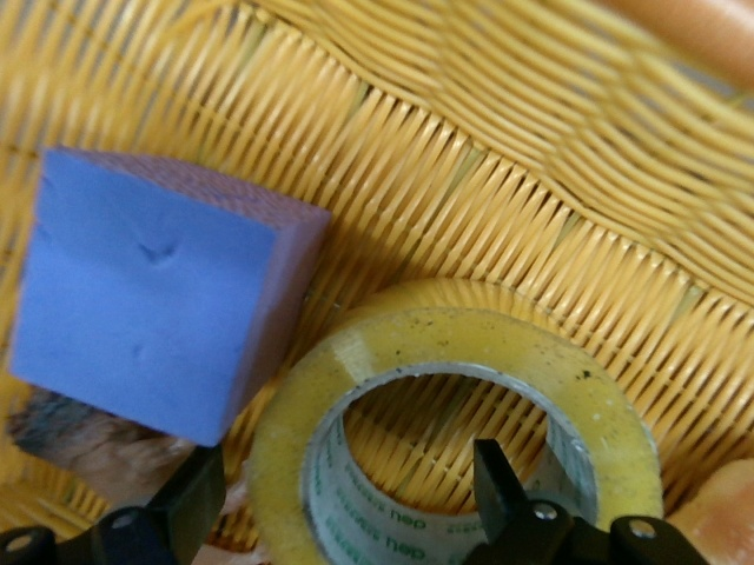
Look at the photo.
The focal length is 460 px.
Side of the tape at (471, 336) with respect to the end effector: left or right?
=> right
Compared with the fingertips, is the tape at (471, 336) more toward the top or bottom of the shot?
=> top
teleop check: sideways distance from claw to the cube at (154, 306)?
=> 1.8 in left
